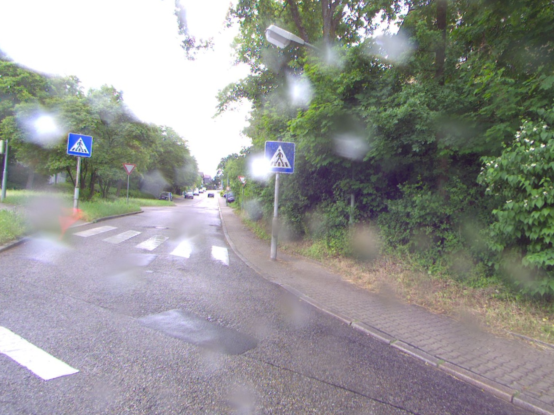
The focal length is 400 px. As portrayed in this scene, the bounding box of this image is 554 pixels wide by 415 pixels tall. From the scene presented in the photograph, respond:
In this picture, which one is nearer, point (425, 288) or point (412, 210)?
point (425, 288)

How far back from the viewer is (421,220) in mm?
8297

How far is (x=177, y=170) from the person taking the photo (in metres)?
68.1

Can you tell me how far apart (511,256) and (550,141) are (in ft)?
6.58

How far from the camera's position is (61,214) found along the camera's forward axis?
17.5m

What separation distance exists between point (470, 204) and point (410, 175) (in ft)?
9.94

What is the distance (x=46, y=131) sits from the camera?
60.0 feet

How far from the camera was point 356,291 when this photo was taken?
7669 millimetres

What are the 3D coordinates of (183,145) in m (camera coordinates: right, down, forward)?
(-15.56, -10.08, 69.96)

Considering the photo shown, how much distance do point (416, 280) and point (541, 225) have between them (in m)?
2.88

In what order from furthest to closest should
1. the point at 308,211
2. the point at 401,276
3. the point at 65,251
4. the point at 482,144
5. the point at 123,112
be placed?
the point at 123,112
the point at 308,211
the point at 65,251
the point at 401,276
the point at 482,144

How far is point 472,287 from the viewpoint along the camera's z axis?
23.6 feet

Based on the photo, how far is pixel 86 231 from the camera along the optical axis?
13809mm

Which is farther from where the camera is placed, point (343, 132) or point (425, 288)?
point (343, 132)

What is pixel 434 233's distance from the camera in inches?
346

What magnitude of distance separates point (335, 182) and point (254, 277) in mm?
4574

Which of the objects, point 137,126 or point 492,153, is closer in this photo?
point 492,153

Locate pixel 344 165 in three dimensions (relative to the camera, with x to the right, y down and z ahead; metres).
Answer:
(1.76, -1.04, 10.18)

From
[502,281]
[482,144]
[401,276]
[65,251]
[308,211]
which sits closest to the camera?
[502,281]

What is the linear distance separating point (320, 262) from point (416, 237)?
2.63 m

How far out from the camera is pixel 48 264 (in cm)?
788

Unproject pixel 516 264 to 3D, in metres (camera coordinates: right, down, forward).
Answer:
(4.08, 0.93, 6.36)

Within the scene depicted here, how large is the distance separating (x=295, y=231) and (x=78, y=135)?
45.1 ft
